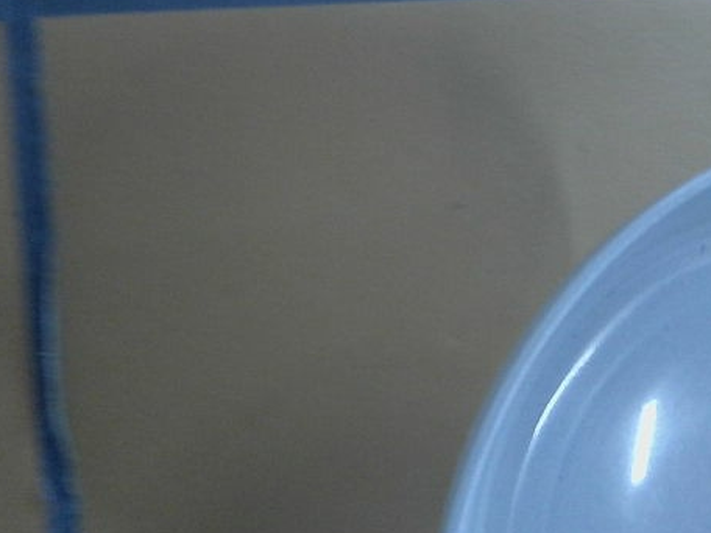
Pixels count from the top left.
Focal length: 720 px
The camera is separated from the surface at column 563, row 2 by 28 centimetres.
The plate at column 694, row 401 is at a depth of 19 centimetres.
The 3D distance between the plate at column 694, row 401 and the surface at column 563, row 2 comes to 17 centimetres.
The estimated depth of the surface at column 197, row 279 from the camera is 24 centimetres.
